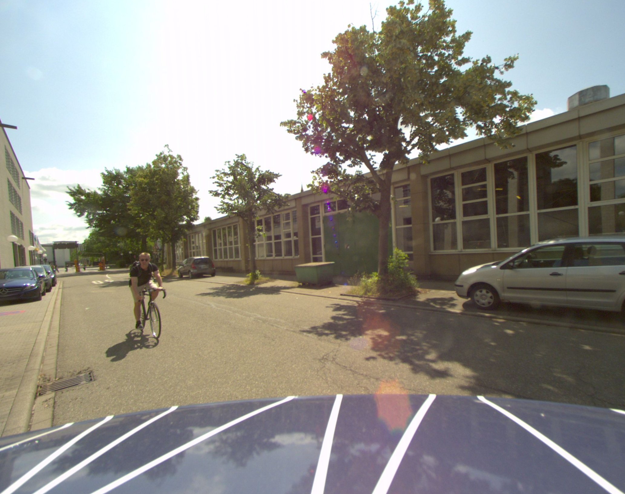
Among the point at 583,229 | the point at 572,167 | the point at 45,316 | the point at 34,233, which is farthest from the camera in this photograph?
the point at 34,233

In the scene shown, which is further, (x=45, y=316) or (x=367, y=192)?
(x=45, y=316)

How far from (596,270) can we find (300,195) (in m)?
13.8

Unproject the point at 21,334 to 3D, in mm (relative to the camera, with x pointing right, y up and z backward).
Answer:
(-6955, -2115, -7352)

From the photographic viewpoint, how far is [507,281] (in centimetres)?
512

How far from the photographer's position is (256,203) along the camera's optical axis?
15.7m

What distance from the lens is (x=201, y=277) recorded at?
22.6 metres

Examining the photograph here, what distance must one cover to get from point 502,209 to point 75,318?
24708 mm

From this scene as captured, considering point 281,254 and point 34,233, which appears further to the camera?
point 34,233

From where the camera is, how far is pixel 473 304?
225 inches

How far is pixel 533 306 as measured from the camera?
4.82m

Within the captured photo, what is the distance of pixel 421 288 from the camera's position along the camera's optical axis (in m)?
9.22

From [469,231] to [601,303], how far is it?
572 centimetres

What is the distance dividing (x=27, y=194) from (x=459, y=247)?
78025 mm

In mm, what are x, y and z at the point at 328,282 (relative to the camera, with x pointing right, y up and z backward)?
(750, -1557, -11794)

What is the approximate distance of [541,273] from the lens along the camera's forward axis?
473 centimetres

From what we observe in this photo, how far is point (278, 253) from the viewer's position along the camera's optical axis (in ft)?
72.4

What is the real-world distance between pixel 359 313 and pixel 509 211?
1905cm

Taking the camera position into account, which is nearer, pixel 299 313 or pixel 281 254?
pixel 299 313

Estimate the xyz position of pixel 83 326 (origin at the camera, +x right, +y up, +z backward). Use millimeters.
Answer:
(-5956, -2108, -7823)

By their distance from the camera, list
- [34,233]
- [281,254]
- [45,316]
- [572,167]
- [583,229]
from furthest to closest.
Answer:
1. [34,233]
2. [281,254]
3. [45,316]
4. [572,167]
5. [583,229]

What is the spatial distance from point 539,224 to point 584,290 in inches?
183

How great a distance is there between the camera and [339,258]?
14.8m
